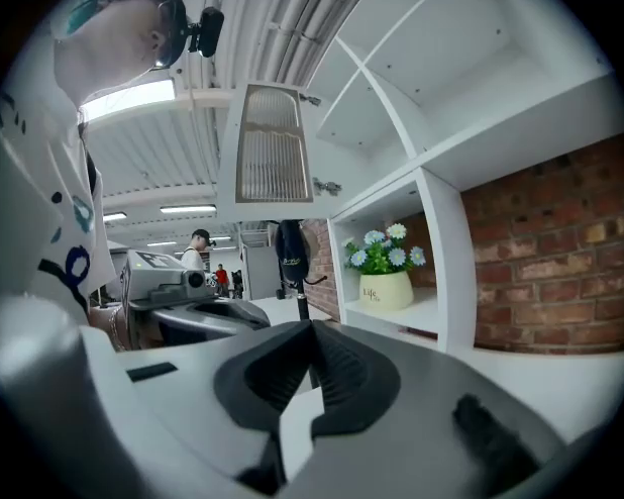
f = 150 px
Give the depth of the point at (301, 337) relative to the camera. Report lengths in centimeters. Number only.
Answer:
9.6
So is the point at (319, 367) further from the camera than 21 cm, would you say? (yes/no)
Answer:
no
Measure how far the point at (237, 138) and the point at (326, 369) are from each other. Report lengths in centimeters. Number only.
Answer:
55.7
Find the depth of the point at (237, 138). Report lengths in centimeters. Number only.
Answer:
37.4
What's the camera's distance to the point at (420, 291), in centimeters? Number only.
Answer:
36.2
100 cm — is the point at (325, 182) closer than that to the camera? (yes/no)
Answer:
yes
